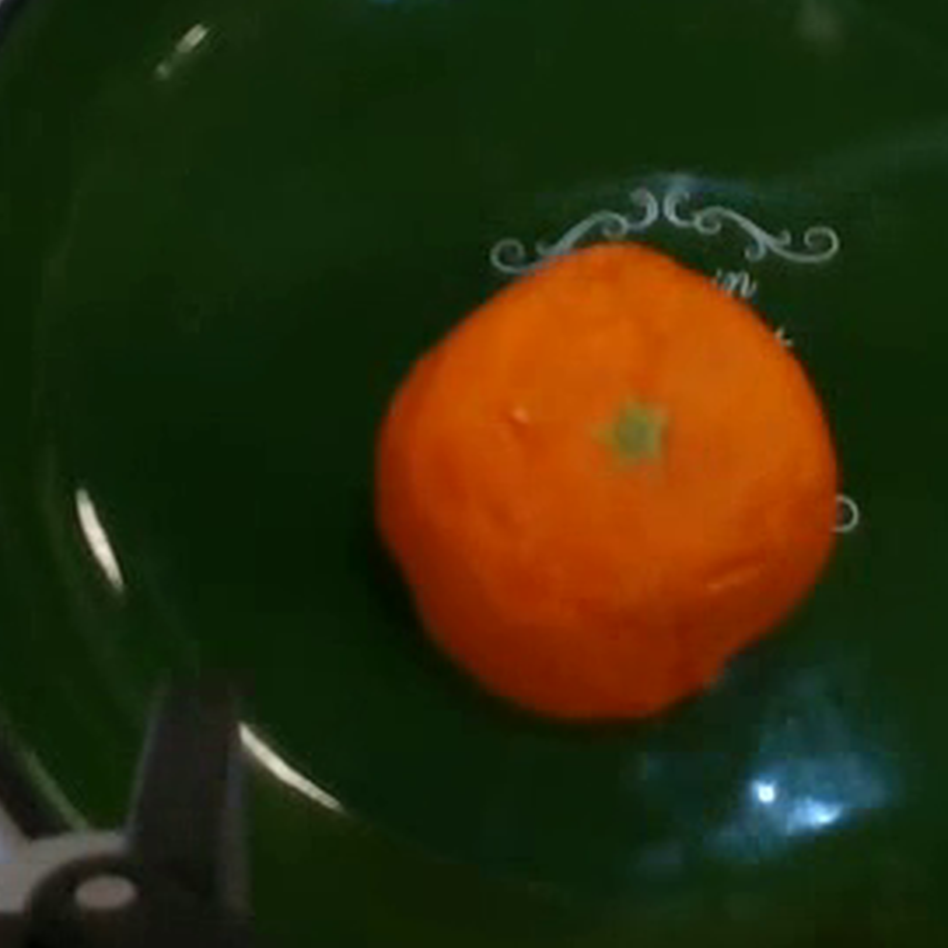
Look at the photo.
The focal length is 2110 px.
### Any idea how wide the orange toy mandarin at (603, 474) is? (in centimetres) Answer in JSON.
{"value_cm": 6.3}

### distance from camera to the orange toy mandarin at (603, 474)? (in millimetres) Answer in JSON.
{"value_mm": 279}

